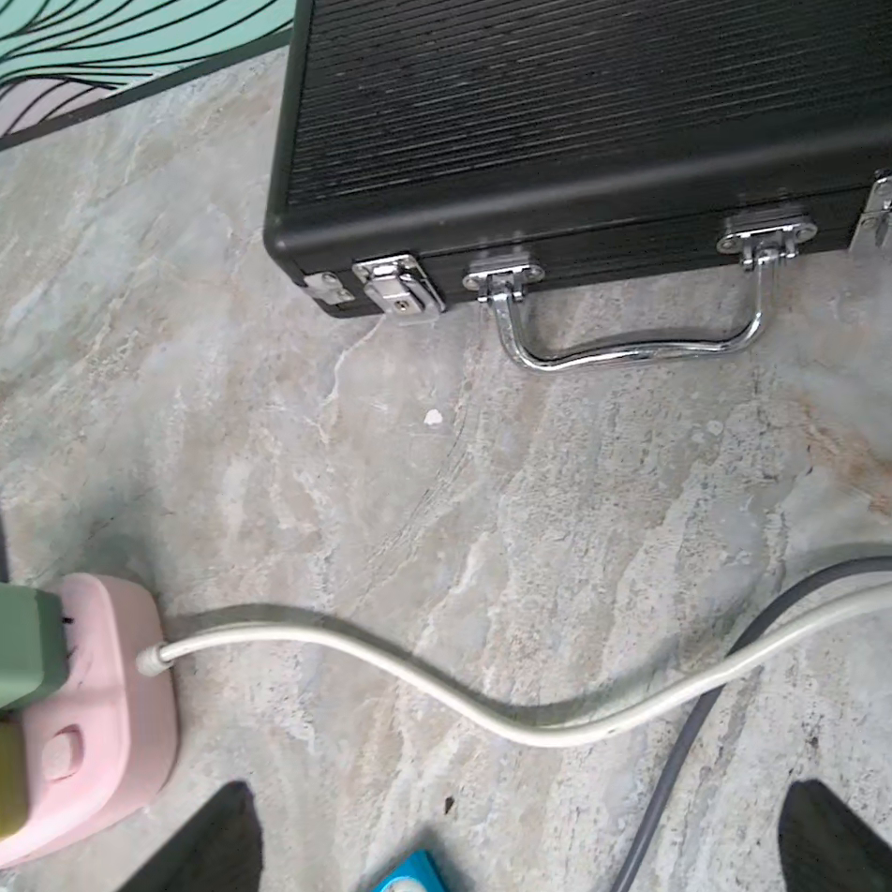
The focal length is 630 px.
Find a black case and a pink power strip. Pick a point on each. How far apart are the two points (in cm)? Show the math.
Black case: at (569, 81), depth ≈ 25.0 cm
Pink power strip: at (100, 734), depth ≈ 25.1 cm
Difference across the image ≈ 30.5 cm
Depth difference = 25.1 - 25.0 = 0.1 cm
Total distance = √(difference across the image² + depth difference²) = √(30.5² + 0.1²) = 30.5 cm
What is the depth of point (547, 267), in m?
0.274
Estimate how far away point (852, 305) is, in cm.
26.2
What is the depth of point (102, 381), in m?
0.350
